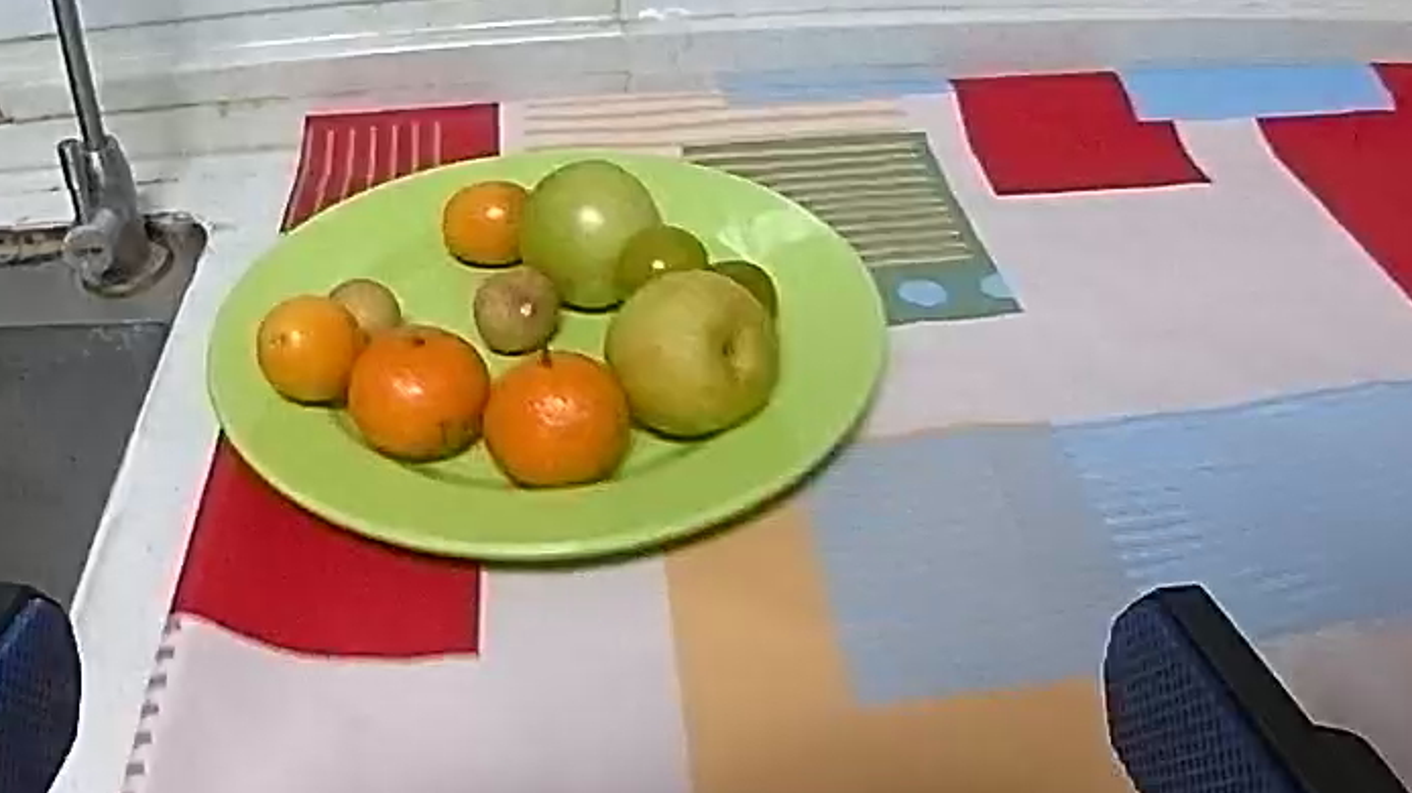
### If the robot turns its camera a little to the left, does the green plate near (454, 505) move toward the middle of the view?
yes

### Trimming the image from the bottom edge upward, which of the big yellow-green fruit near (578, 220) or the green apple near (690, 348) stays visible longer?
the big yellow-green fruit

